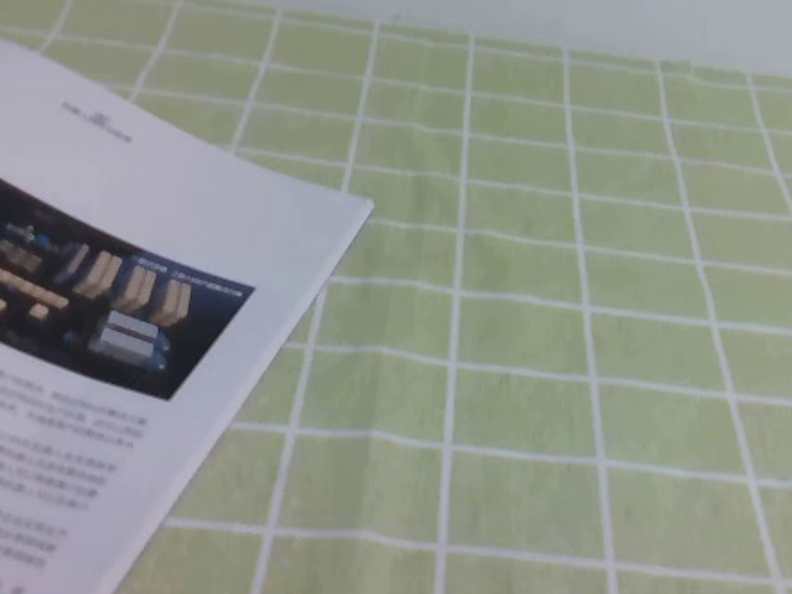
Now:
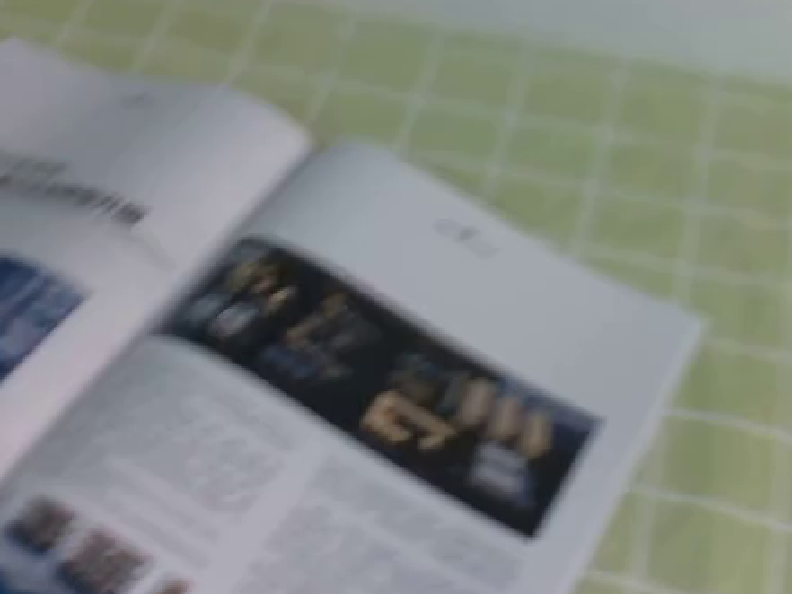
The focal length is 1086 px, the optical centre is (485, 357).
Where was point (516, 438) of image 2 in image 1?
[147, 308]
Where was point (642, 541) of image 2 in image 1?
[301, 390]
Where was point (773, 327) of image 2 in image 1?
[440, 207]
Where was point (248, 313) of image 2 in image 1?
out of view
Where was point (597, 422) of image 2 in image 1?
[246, 291]
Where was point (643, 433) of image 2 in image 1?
[302, 297]
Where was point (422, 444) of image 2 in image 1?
[28, 313]
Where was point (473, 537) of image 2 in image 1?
[87, 400]
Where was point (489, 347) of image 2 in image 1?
[115, 229]
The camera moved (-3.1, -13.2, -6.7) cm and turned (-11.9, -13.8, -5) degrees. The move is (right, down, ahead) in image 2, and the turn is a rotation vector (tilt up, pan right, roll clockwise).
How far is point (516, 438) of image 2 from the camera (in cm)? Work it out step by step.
Same point in image 1: (147, 308)
Lens distortion: small
Corrected for the turn = (147, 308) rotated by (11.9, 13.8, 5) degrees = (428, 65)
Disparity in y = 65 - 438 = -373 px
Pixels from centre = 65 - 357 = -292 px
Depth = (focal length * move down - pixels from centre * move ahead) / disparity = (1086 * (-13.2) - (-292) * (-6.7)) / (-373) = (-14335.2 - 1956.4) / (-373) = -16291.6 / (-373) = 43.7 cm
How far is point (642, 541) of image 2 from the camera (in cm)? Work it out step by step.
Same point in image 1: (301, 390)
Lens distortion: small
Corrected for the turn = (301, 390) rotated by (11.9, 13.8, 5) degrees = (572, 158)
Disparity in y = 158 - 541 = -383 px
Pixels from centre = 158 - 357 = -199 px
Depth = (focal length * move down - pixels from centre * move ahead) / disparity = (1086 * (-13.2) - (-199) * (-6.7)) / (-383) = (-14335.2 - 1333.3) / (-383) = -15668.5 / (-383) = 40.9 cm
